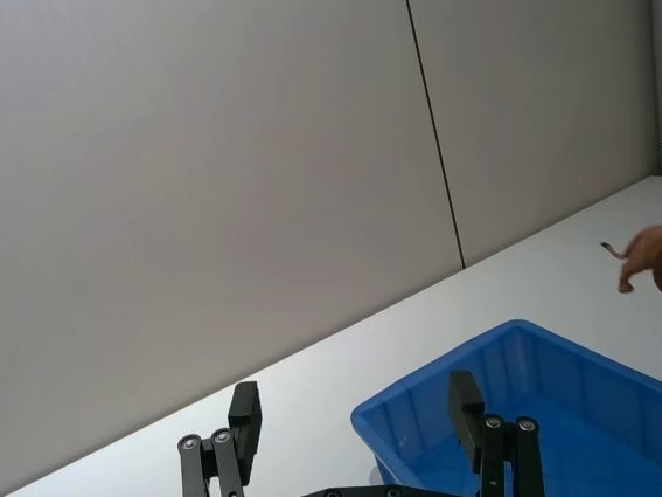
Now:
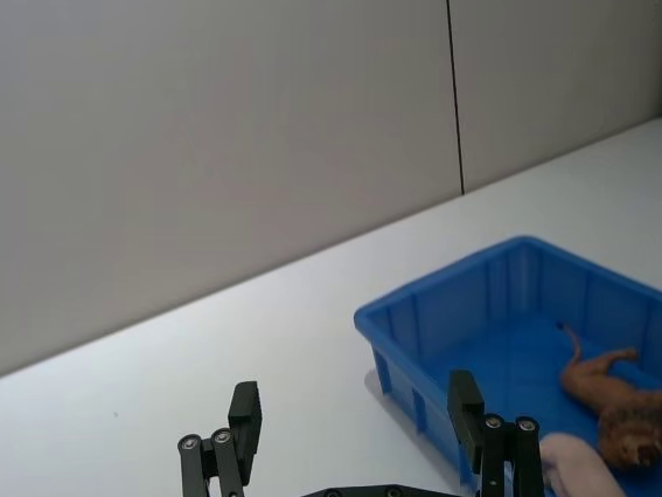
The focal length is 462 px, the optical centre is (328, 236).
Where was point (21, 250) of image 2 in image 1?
[34, 361]
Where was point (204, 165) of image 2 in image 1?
[206, 265]
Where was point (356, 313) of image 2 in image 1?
[353, 413]
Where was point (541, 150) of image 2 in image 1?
[537, 218]
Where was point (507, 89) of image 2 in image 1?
[494, 165]
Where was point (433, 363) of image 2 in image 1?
[436, 457]
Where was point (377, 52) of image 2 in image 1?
[364, 145]
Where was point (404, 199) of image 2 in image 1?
[405, 279]
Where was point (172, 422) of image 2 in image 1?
out of view
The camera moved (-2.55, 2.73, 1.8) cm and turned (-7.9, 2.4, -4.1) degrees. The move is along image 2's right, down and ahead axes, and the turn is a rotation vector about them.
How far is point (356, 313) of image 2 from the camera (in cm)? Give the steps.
Match in image 1: (353, 413)
Lens distortion: small
With the camera's turn undone = (353, 413) rotated by (7.9, -2.4, 4.1) degrees = (323, 344)
Disparity in x = 323 - 356 = -33 px
Pixels from centre = 323 - 328 = -5 px
Depth = (focal length * move right - pixels from centre * move ahead) / disparity = (462 * (-2.55) - (-5) * 1.8) / (-33) = (-1178.1 - (-9)) / (-33) = -1169.1 / (-33) = 35.4 cm
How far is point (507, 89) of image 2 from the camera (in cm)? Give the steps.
Match in image 1: (494, 165)
Lens distortion: small
With the camera's turn undone = (494, 165) rotated by (7.9, -2.4, 4.1) degrees = (484, 111)
Disparity in x = 484 - 507 = -23 px
Pixels from centre = 484 - 328 = 156 px
Depth = (focal length * move right - pixels from centre * move ahead) / disparity = (462 * (-2.55) - 156 * 1.8) / (-23) = (-1178.1 - 280.8) / (-23) = -1458.9 / (-23) = 63.4 cm
